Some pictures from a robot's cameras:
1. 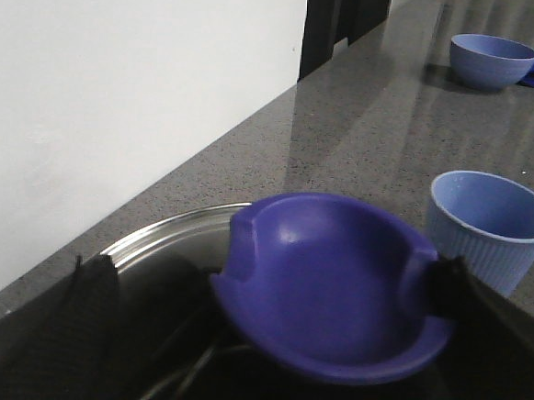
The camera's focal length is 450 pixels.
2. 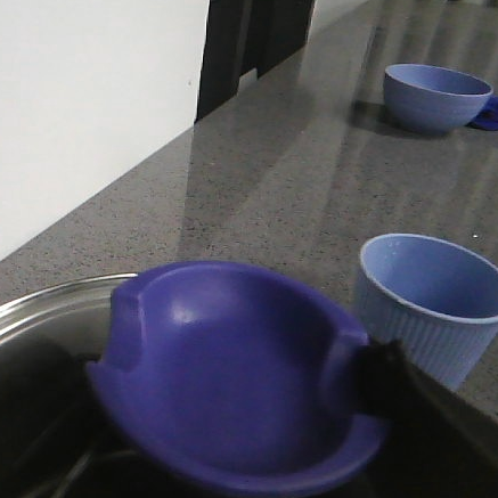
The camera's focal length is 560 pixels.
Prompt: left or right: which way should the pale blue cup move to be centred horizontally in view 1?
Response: left

